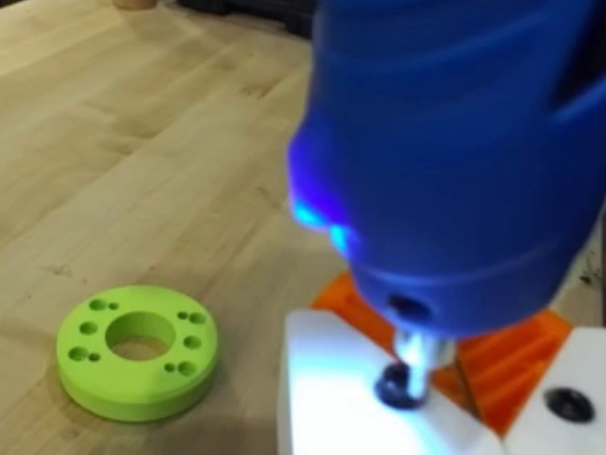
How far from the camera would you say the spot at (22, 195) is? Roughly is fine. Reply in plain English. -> The spot at (22, 195) appears at a camera distance of 47 cm.
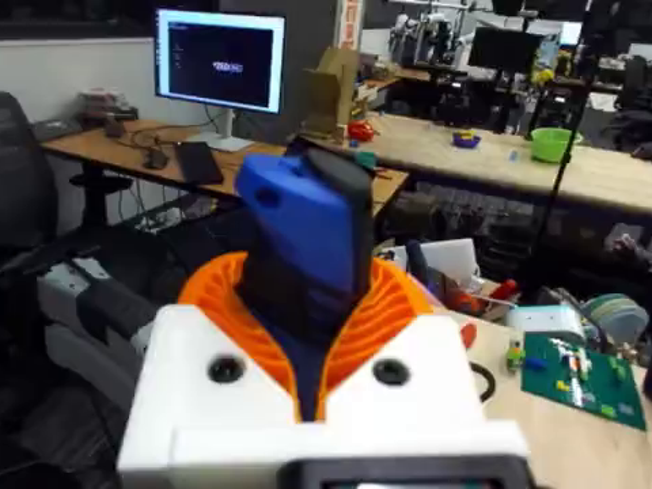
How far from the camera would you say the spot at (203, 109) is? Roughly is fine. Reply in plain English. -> The spot at (203, 109) appears at a camera distance of 317 cm.
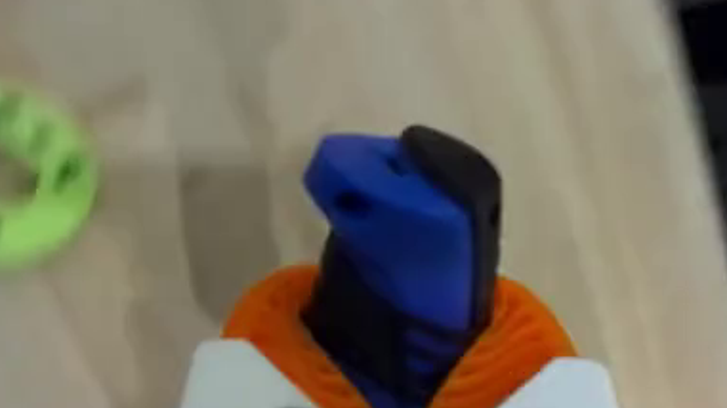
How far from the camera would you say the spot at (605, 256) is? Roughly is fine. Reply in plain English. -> The spot at (605, 256) appears at a camera distance of 51 cm.
